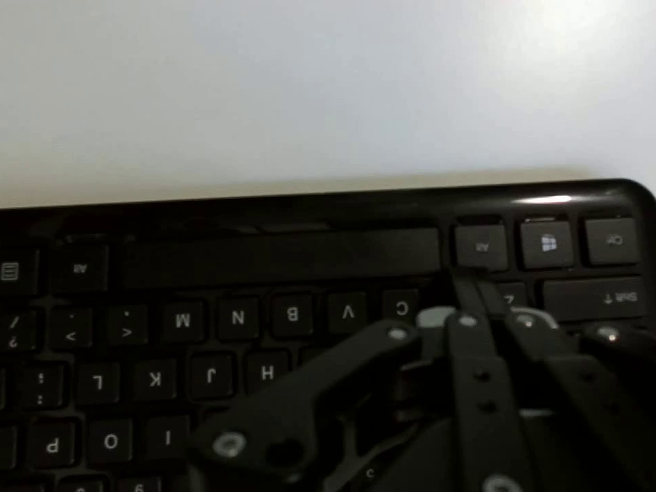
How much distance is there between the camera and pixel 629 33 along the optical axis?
19.4 centimetres

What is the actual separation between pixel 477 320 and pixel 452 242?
55 millimetres

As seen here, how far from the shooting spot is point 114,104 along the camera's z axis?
20.6 centimetres

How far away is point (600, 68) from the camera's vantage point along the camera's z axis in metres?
0.19

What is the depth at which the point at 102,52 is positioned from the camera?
208 millimetres

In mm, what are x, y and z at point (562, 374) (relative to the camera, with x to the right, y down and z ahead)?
(46, 25, 94)

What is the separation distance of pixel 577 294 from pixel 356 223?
0.08 meters

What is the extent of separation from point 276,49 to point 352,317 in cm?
11.2

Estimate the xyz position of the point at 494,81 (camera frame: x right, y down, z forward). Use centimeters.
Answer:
(6.7, -6.6, 19.7)

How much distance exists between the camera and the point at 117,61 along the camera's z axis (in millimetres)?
207

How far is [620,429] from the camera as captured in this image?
7.8 centimetres

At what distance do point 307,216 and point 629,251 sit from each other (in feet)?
0.38

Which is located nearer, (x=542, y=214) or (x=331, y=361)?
(x=331, y=361)

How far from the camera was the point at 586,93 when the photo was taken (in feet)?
0.63

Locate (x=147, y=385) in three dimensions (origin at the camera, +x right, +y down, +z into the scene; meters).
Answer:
(-0.061, 0.047, 0.175)

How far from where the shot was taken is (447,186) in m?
0.18

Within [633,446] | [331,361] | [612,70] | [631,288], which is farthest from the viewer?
[612,70]

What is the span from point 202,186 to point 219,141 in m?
0.02

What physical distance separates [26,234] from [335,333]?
115 mm

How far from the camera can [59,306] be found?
0.594 ft

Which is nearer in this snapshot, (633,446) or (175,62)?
(633,446)

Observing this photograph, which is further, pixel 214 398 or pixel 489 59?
pixel 489 59

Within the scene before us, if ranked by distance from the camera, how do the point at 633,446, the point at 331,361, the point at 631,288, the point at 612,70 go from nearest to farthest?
the point at 633,446
the point at 331,361
the point at 631,288
the point at 612,70
